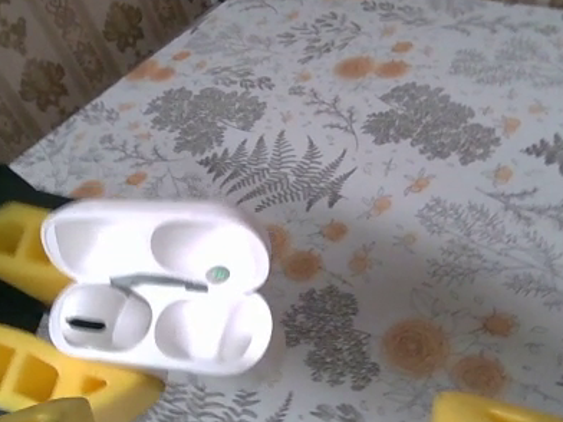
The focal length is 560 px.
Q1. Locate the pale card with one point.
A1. I don't see a pale card.

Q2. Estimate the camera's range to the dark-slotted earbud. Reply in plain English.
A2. The camera depth at the dark-slotted earbud is 13.5 centimeters.

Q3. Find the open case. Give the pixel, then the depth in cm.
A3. column 168, row 330, 13.5 centimeters

